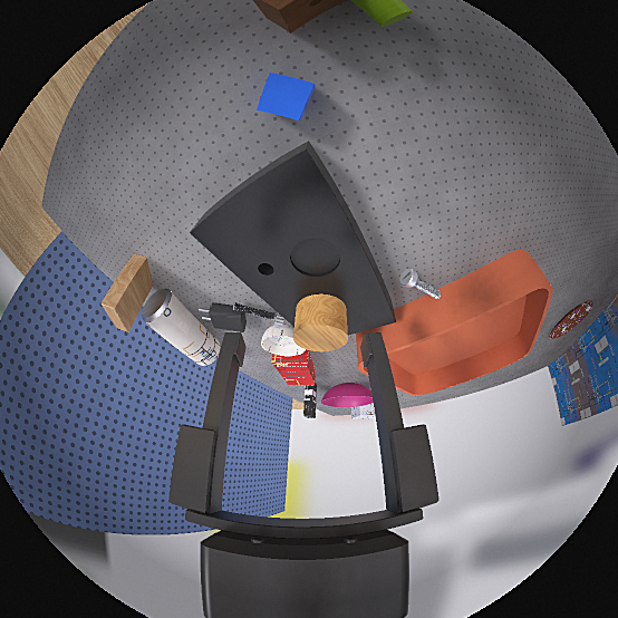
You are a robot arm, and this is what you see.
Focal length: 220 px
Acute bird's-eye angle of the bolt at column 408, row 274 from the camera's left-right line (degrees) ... 25
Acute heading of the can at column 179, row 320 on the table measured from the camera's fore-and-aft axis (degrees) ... 14
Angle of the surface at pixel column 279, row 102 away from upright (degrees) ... 90
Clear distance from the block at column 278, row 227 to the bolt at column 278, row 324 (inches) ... 0.5
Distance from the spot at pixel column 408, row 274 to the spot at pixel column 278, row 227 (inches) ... 5.3
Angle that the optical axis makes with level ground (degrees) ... 37
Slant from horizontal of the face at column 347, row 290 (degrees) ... 0
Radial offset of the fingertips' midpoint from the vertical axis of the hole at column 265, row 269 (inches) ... 1.3
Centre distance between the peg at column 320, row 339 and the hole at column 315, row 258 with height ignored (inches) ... 2.5
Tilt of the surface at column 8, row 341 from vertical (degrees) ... 0
